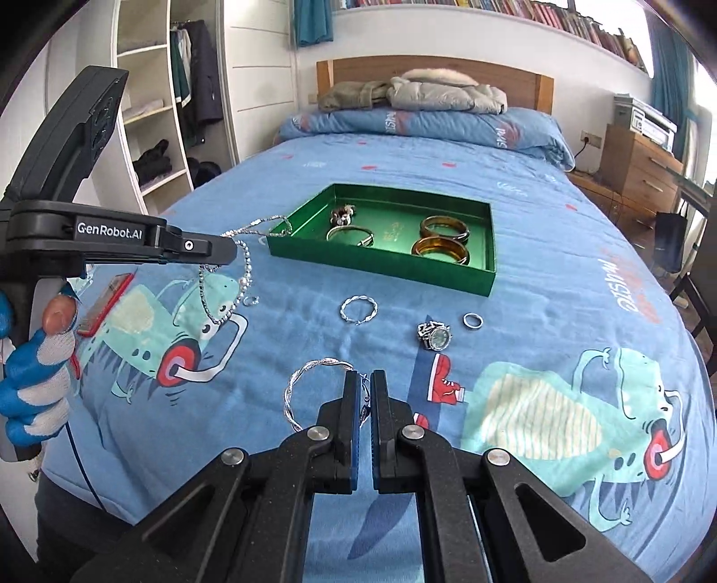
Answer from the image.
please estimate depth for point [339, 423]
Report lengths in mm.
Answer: 83mm
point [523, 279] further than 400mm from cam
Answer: No
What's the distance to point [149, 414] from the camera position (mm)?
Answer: 210mm
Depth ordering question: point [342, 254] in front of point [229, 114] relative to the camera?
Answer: Yes
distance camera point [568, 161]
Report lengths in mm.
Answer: 964mm
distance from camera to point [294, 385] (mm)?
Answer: 234mm
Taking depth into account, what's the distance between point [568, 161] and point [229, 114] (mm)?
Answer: 1838mm
